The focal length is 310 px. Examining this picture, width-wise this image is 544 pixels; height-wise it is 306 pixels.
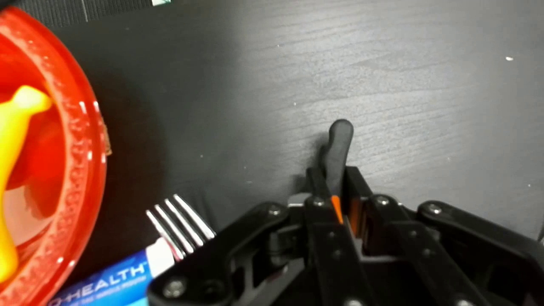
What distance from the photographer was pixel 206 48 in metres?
0.197

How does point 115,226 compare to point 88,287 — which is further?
point 115,226

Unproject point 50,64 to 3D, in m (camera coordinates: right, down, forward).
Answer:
(-0.100, -0.040, 0.139)

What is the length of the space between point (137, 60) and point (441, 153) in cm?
19.8

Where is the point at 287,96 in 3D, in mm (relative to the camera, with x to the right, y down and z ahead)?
(8, -36, 195)

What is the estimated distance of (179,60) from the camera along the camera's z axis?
19.6 centimetres

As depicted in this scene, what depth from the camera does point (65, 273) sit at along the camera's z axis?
5.22 inches

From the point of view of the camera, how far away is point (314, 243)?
0.311 feet

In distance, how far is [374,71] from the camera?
0.652 feet

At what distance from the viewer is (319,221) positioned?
0.111 meters

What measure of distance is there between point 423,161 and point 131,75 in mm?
190

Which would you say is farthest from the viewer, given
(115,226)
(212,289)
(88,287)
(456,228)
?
(115,226)

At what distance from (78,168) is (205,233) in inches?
2.83

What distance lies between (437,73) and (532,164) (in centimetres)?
8.2

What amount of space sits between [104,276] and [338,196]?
0.130 m

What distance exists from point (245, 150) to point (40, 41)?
0.369 ft

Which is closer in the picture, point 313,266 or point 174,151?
point 313,266

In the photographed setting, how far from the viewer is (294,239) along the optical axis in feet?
0.401

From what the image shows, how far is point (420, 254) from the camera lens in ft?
0.293

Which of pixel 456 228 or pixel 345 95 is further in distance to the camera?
pixel 345 95

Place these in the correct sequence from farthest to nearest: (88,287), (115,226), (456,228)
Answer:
(115,226) > (88,287) > (456,228)

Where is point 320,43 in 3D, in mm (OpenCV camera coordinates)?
(29, -70, 199)

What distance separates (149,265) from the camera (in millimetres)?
169
